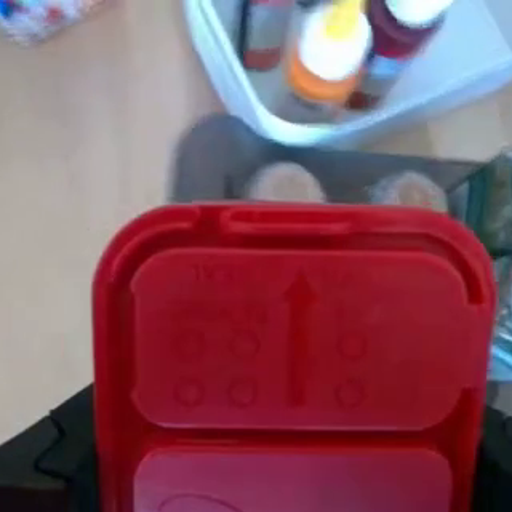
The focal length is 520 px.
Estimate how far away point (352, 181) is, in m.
0.303
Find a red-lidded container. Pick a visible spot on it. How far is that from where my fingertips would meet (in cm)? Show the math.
Where the fingertips would meet: pixel (264, 374), depth: about 10.9 cm
Red-lidded container: pixel (293, 317), depth: about 6.2 cm
Forward = object depth - fingertip depth = 6.2 - 10.9 = -4.7 cm
Right of the fingertips: about -0.1 cm
Down from the fingertips: about -1.5 cm
Distance = sqrt(forward^2 + right^2 + down^2) = sqrt((-4.7)^2 + (-0.1)^2 + (-1.5)^2) = 4.9 cm
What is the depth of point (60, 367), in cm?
28.6
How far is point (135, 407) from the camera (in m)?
0.064
